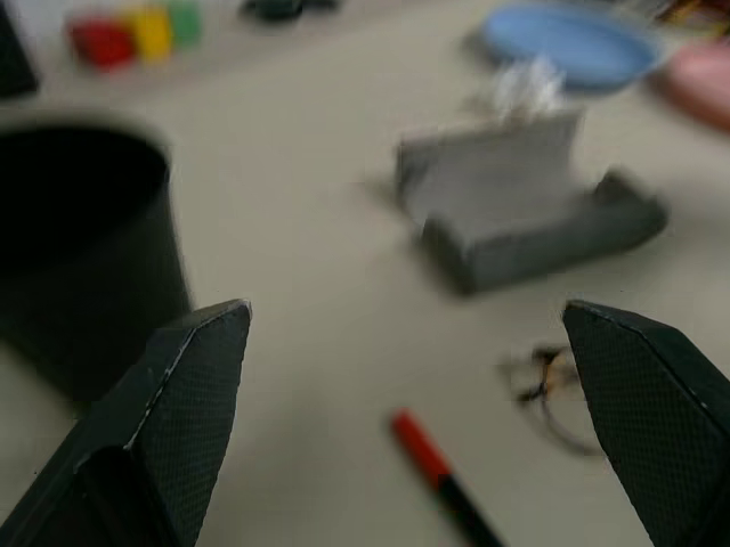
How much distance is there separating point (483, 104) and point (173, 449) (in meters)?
0.44

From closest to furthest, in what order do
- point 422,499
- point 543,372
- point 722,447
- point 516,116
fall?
point 722,447, point 422,499, point 543,372, point 516,116

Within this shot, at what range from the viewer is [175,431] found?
2.55 inches

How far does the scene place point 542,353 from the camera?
242 mm

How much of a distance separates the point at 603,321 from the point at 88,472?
8.8cm

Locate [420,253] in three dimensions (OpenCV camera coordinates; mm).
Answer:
(37, -14, 297)

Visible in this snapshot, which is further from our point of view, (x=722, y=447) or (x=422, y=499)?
(x=422, y=499)

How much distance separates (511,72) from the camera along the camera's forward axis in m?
0.43

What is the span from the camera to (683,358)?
0.226 ft

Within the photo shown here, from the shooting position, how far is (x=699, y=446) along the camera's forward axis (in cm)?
6.0

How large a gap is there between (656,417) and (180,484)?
73 millimetres

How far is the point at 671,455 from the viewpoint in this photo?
0.07 m

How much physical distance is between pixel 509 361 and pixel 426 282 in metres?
0.07

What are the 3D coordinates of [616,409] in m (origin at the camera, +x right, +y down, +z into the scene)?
(0.046, 0.025, 0.081)

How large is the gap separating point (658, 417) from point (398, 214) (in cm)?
26.6

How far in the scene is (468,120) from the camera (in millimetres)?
428

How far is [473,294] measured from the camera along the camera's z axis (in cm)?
27.4

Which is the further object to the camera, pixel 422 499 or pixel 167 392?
pixel 422 499

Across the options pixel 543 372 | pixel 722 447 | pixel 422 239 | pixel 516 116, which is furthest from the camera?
pixel 516 116

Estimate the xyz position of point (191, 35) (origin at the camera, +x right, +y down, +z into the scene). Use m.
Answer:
(-0.198, -0.275, 0.509)

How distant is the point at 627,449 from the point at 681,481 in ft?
0.04

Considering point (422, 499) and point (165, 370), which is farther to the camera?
point (422, 499)

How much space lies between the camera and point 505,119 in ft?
1.37
